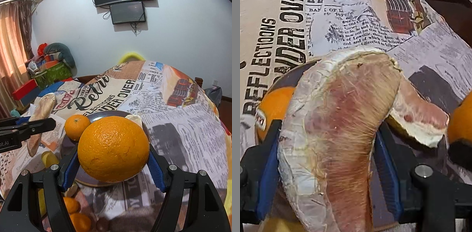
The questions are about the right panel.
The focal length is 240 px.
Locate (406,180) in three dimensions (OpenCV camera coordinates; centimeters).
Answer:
(1.8, 2.3, 8.2)

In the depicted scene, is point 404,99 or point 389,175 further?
point 404,99

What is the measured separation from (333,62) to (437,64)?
293 millimetres

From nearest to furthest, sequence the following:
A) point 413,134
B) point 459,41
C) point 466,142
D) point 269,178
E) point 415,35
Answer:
point 269,178, point 466,142, point 413,134, point 415,35, point 459,41

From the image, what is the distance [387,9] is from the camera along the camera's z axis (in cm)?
43.2

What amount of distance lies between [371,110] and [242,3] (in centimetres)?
36.6

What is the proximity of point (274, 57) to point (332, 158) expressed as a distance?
22.3 centimetres

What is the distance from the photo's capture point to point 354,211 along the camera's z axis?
3.87 inches

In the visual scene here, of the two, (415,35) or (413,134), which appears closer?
(413,134)

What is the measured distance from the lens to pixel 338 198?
0.095 m

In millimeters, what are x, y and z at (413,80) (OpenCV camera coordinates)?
(77, -45, 309)

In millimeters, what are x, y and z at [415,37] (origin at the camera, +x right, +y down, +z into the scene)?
(106, -134, 393)

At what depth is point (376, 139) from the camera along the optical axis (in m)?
0.109

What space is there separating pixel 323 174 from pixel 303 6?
375 millimetres

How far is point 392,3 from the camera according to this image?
45.3 cm

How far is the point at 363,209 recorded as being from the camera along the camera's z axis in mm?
101

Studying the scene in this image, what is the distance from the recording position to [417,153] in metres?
0.248

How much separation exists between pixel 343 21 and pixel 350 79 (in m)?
0.322

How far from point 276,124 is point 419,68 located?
0.266 meters

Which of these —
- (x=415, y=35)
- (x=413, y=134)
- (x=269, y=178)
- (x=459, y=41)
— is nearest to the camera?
(x=269, y=178)

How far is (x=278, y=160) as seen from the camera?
95 millimetres

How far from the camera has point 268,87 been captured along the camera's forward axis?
24.2cm
